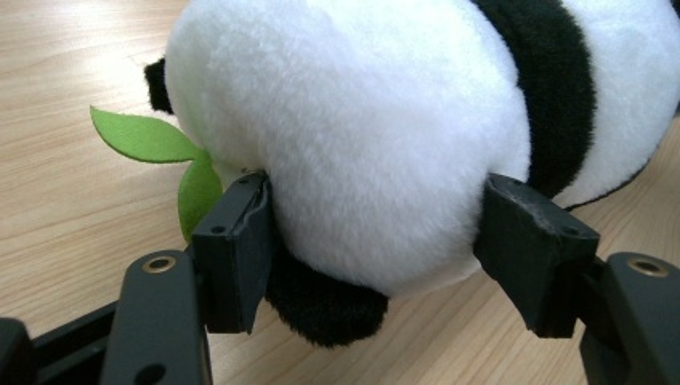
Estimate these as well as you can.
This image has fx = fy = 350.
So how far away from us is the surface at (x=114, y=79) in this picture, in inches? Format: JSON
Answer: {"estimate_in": 8.5}
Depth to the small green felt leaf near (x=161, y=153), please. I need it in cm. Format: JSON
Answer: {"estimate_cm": 12.3}
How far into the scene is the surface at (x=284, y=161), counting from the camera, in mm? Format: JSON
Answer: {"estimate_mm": 89}
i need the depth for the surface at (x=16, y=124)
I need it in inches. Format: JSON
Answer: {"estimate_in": 7.0}
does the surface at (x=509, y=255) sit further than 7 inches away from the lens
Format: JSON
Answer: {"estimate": false}
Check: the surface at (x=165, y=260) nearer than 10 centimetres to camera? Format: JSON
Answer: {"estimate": true}
